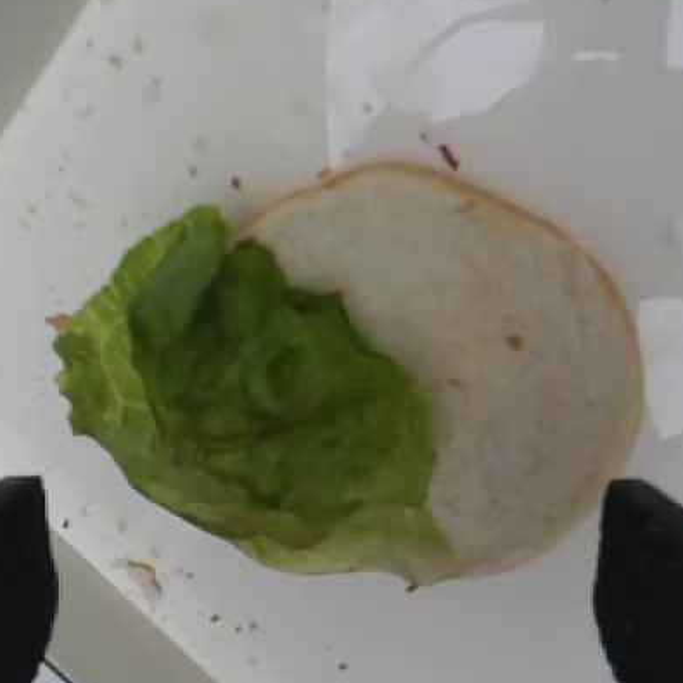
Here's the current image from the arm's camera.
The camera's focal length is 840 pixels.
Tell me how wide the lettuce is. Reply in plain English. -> The physical width of the lettuce comes out to 5.0 cm.
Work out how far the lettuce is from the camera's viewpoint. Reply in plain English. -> The distance from the camera to the lettuce comes out to 16.0 cm.
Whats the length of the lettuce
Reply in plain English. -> The estimate for the length of the lettuce is 9.1 cm.
